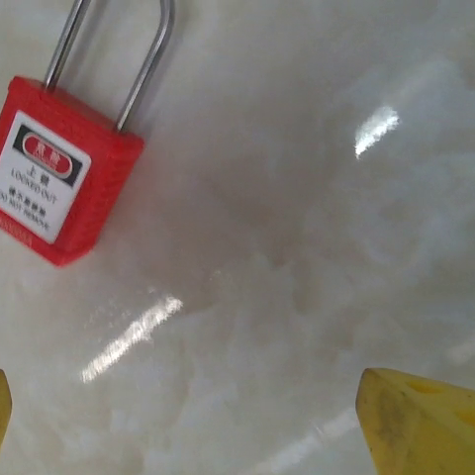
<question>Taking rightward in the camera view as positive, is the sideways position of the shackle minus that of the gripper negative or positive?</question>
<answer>Negative.</answer>
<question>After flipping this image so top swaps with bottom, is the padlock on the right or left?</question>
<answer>Left.</answer>
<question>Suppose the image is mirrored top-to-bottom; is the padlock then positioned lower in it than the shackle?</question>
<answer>No.</answer>
